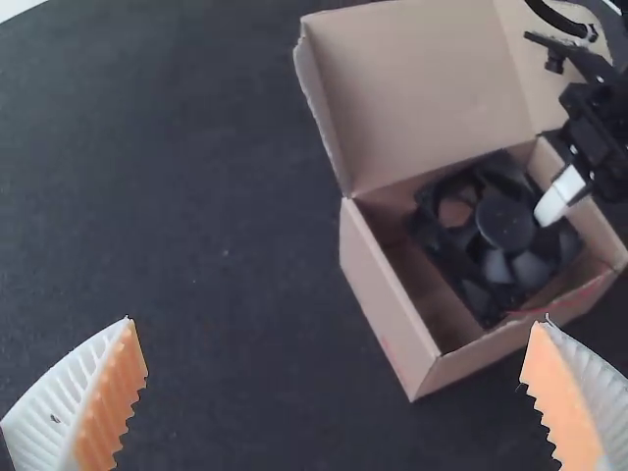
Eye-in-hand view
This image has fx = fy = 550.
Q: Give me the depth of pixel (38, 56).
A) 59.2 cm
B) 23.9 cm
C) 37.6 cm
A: A
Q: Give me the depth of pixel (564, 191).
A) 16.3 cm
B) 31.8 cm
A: B
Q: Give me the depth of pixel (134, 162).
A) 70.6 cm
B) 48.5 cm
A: B
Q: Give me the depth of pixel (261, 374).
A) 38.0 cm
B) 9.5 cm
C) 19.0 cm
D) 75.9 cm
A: A
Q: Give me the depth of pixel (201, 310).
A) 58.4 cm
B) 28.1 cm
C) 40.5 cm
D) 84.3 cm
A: C
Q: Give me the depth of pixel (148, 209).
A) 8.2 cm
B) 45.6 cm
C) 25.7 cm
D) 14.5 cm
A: B
